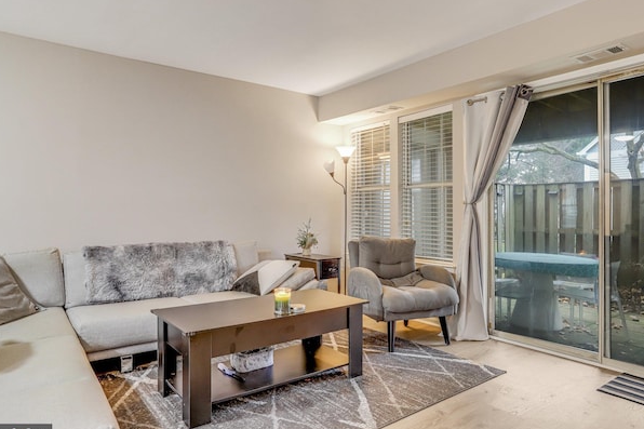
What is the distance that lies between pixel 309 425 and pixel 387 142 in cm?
345

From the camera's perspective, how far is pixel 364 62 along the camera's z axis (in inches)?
155

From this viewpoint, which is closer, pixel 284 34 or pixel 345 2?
pixel 345 2

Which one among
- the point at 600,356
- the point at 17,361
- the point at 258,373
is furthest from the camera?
the point at 600,356

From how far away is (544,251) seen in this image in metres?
3.54

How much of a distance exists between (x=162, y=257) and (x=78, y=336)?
1.04m

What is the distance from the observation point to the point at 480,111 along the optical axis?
375cm

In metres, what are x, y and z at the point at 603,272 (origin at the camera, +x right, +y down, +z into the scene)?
(2.14, 0.44, 3.14)

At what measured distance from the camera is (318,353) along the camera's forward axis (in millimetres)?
3025

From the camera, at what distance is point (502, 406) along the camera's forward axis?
2451mm

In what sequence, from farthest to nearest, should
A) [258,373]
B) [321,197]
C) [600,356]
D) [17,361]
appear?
[321,197], [600,356], [258,373], [17,361]

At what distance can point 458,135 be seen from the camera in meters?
4.05

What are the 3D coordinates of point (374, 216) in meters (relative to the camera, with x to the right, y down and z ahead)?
(0.65, 0.03, 5.12)

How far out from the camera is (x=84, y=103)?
363cm

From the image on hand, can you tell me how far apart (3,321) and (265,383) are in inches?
68.6

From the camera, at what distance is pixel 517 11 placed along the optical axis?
2.90m

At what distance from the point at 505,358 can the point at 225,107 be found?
356cm

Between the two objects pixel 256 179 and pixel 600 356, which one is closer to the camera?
pixel 600 356

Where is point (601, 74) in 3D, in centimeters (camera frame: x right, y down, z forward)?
(211, -106, 312)

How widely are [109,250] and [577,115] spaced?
3.99 m

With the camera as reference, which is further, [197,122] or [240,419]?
[197,122]

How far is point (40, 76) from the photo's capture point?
135 inches

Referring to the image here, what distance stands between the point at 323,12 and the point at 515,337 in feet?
10.3
